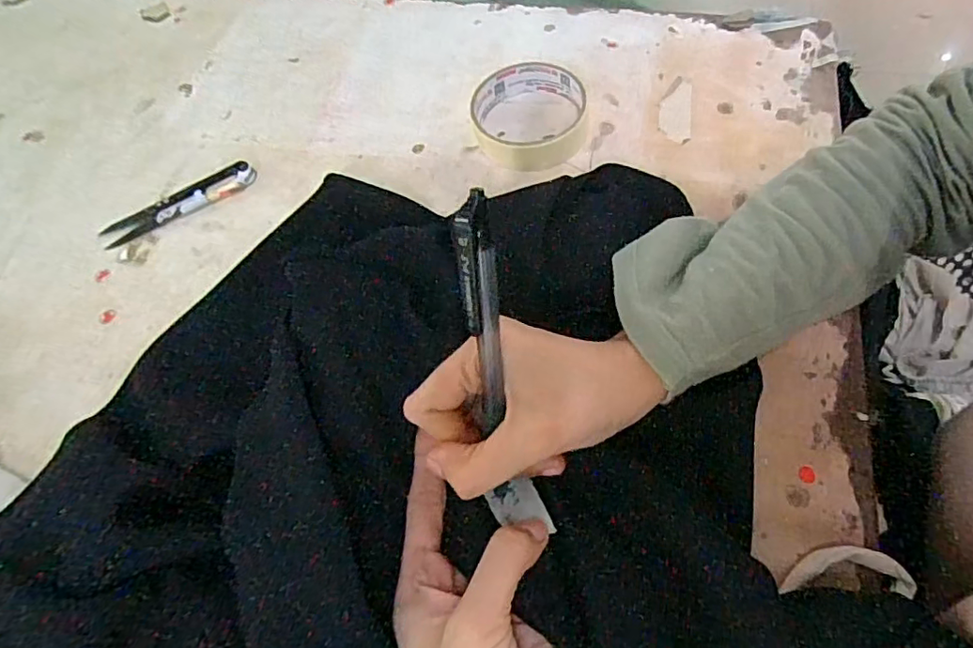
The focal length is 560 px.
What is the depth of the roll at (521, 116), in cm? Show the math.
Endpoints: (470, 116), (586, 116)
Real size: about 8.4 cm
Apparent size = 586 - 470 = 116 px
Distance = focal length * real size / apparent size = 560 * 8.4 / 116 = 40.6 cm
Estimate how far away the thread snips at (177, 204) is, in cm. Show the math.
Endpoints: (105, 246), (256, 170)
Real size: about 11.7 cm
Apparent size = sqrt((256 - 105)^2 + (246 - 170)^2) = 169 px
Distance = focal length * real size / apparent size = 560 * 11.7 / 169 = 38.8 cm
